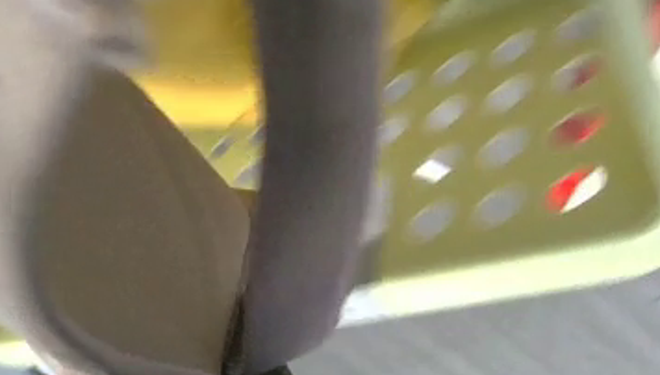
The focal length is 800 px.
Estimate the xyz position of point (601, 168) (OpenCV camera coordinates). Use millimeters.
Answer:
(49, -3, 153)

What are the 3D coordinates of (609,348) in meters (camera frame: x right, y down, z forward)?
(0.100, 0.059, 0.301)

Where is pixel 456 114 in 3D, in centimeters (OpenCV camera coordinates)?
(2.9, -1.7, 19.1)

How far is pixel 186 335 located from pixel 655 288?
21.1 centimetres

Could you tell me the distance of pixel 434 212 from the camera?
0.579 ft

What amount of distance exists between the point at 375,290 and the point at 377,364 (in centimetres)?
18.6

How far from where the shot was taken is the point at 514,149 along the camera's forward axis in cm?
17.4

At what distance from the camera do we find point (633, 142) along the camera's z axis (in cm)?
15.0

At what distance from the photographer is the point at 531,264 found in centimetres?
15.1

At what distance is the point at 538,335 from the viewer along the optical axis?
1.000ft

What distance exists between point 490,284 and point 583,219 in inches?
0.85

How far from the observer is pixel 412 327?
0.320 meters

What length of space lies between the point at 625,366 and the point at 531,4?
0.166 m

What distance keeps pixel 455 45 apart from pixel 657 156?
0.242 ft

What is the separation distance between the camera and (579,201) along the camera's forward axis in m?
0.152

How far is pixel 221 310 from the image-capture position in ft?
0.348

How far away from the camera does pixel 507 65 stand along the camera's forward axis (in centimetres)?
19.1
